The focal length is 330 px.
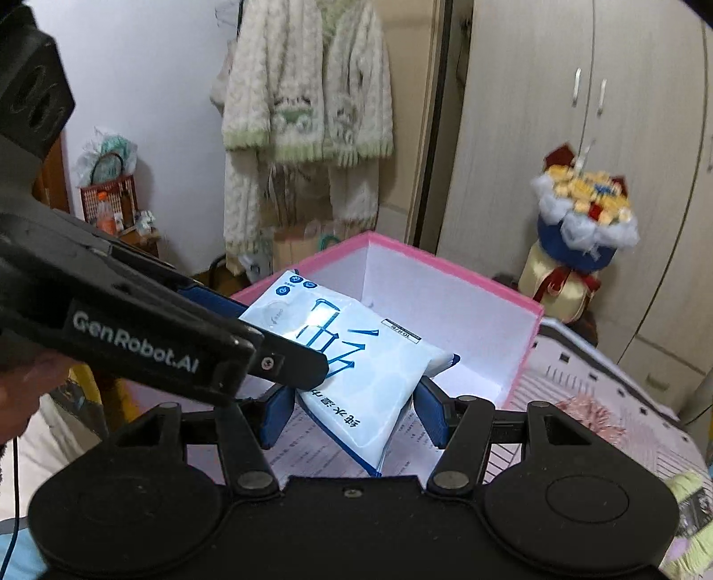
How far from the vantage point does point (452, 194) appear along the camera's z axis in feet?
3.110

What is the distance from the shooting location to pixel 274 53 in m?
0.678

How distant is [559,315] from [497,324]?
0.520 meters

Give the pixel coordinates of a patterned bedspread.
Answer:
(602,402)

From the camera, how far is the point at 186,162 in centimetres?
123.2

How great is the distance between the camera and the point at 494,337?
319 millimetres

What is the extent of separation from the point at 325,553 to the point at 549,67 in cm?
102.3

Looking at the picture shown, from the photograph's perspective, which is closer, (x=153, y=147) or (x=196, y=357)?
(x=196, y=357)

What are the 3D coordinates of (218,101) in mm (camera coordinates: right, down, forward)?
(-576, -888, 1140)

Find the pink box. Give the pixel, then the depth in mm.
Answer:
(446,268), 327 mm

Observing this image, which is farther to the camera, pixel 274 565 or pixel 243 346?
pixel 243 346

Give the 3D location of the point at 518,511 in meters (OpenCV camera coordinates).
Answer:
(0.028, 0.034, 0.044)

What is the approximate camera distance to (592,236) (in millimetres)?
519

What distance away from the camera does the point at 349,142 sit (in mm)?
985

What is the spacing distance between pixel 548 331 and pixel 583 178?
378 millimetres

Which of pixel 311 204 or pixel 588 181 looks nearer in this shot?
pixel 588 181

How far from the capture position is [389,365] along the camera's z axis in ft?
0.475

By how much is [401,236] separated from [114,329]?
4.140ft

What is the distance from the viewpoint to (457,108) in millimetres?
971
